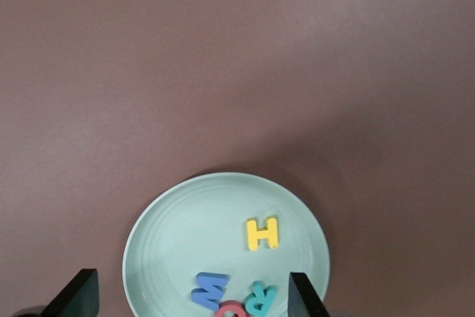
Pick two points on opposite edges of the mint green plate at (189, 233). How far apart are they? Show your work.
Physical size: about 19.8 cm
Edges: (122, 266), (329, 266)
Size in the image = 329 - 122 = 207 px
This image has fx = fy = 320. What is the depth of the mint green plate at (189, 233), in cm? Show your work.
Depth = focal length * physical size / size in the image = 320 * 19.8 / 207 = 30.6 cm
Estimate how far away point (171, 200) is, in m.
0.313
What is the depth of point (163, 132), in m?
0.314
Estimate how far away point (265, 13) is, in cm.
30.1
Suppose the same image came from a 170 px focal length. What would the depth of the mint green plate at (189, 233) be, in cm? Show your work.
Depth = focal length * physical size / size in the image = 170 * 19.8 / 207 = 16.3 cm
